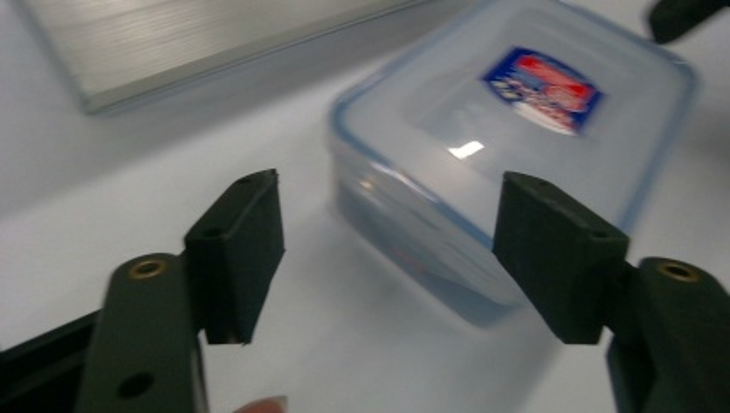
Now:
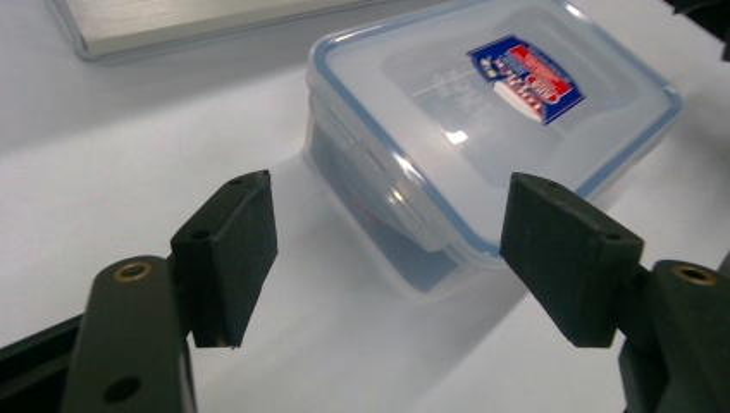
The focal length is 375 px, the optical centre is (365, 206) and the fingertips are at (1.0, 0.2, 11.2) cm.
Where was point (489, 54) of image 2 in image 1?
[497, 73]
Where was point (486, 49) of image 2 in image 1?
[495, 69]
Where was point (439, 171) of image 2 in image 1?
[459, 195]
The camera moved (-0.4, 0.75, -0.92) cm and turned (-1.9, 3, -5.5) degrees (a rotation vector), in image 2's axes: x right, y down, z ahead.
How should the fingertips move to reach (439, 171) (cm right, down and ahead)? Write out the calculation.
Same point in image 1: (459, 195)
Lens distortion: small
Corrected for the turn = (459, 195) rotated by (1.9, -3, 5.5) degrees = (440, 191)
Shift in y = 191 - 171 = 20 px
Pixels from centre = 191 - 206 = -15 px
Depth = (focal length * move down - pixels from centre * move ahead) / shift = (375 * 0.75 - (-15) * (-0.92)) / 20 = (281.25 - 13.8) / 20 = 267.45 / 20 = 13.4 cm
Right of the camera = (x - centre x) * depth / focal length = (439 - 365) * 13.4 / 375 = 2.6 cm
Down from the camera = (y - centre y) * depth / focal length = (171 - 206) * 13.4 / 375 = -1.3 cm
From the fingertips = (right, down, depth) - fingertips = (2.6, -1.3, 13.4) - (1.0, 0.2, 11.2) = (1.6, -1.5, 2.2) cm
Between the fingers? no
